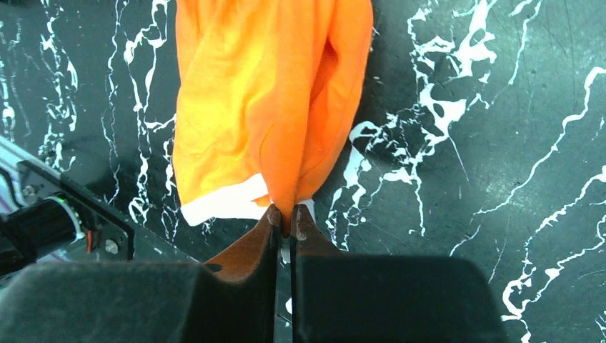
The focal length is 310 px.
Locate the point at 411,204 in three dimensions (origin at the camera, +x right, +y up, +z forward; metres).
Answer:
(0.076, -0.020, 0.216)

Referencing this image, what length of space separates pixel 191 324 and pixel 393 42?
0.192 meters

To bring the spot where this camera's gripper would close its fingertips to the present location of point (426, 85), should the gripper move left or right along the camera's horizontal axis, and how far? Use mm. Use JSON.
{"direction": "right", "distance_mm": 83}

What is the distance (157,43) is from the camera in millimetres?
254

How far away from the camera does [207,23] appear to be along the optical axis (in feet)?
0.693

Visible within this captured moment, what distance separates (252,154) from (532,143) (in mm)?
172

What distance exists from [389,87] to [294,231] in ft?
0.426

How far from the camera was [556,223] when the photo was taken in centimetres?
18.5

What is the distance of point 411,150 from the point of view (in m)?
0.204

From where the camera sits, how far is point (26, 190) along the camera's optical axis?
1.364 feet

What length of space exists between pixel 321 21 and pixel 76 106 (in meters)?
0.304

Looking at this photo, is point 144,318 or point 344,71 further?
point 344,71

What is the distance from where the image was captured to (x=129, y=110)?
0.294 meters

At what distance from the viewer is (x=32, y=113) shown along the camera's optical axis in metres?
0.361

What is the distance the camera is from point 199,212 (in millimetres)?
247

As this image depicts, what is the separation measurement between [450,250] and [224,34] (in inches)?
8.49

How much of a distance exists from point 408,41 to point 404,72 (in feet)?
0.059

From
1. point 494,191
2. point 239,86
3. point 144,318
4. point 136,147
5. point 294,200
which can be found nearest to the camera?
point 144,318

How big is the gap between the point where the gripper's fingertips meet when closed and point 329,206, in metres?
0.099

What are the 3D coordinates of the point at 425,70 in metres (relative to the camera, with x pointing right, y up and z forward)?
(0.073, 0.062, 0.184)

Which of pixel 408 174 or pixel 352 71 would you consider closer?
pixel 352 71

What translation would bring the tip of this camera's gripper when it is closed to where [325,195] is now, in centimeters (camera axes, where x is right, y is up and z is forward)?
(2.5, 0.2, 9.2)

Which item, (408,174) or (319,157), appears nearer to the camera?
(319,157)

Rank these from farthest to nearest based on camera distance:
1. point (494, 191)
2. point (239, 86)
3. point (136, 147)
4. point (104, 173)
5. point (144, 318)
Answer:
1. point (104, 173)
2. point (136, 147)
3. point (239, 86)
4. point (494, 191)
5. point (144, 318)

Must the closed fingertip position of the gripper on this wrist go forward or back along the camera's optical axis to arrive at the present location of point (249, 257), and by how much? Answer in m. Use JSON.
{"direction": "back", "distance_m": 0.067}

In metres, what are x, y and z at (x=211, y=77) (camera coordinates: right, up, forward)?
(-0.066, 0.069, 0.219)

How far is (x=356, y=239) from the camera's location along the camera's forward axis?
24.4cm
